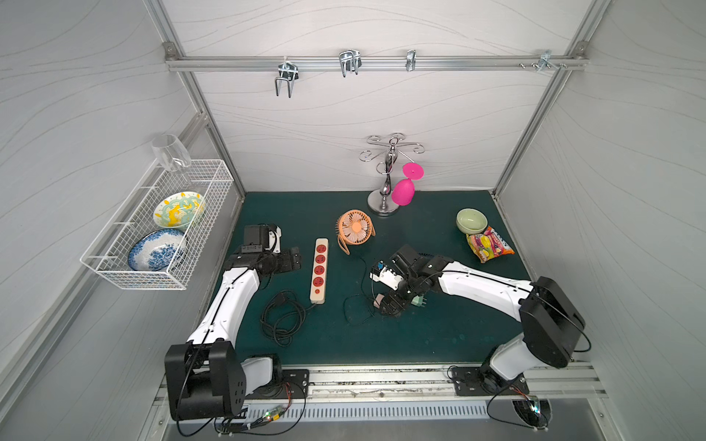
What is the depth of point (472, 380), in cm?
75.4
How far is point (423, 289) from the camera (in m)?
0.643
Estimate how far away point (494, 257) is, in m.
0.997
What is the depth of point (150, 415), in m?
0.716
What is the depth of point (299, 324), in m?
0.834
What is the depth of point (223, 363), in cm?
40.0
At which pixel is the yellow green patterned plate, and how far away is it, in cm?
(180, 209), 72.3 cm
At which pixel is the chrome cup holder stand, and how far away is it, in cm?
(381, 202), 118.9 cm
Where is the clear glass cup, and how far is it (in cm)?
(167, 146), 64.8 cm
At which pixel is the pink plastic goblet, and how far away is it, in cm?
(403, 194), 101.7 cm
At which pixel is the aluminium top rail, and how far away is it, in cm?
(173, 63), 78.7 cm
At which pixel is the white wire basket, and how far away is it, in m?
(163, 235), 0.644 m
